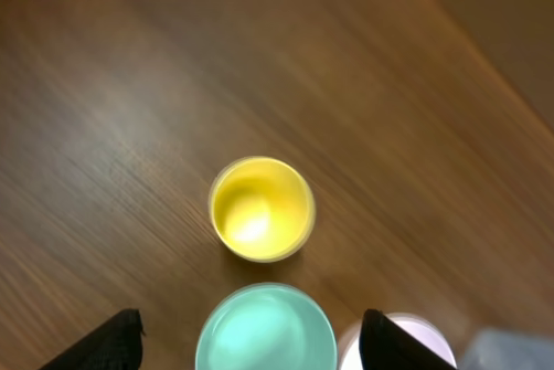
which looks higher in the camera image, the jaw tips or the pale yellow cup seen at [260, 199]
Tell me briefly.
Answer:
In the camera image, the pale yellow cup seen at [260, 199] appears higher than the jaw tips.
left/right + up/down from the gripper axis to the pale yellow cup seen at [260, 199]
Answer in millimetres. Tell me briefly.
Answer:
The gripper should go 7 mm right and 76 mm down.
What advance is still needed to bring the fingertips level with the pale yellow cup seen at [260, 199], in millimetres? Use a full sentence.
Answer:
Measured along the approach axis, the fingertips are short of the pale yellow cup seen at [260, 199] by 234 mm.
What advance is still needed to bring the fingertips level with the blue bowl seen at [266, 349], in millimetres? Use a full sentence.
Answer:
Measured along the approach axis, the fingertips are short of the blue bowl seen at [266, 349] by 169 mm.
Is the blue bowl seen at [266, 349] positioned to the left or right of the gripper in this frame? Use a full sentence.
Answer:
Measured against the claw, the blue bowl seen at [266, 349] lies right.
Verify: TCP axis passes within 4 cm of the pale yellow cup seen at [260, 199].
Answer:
nope
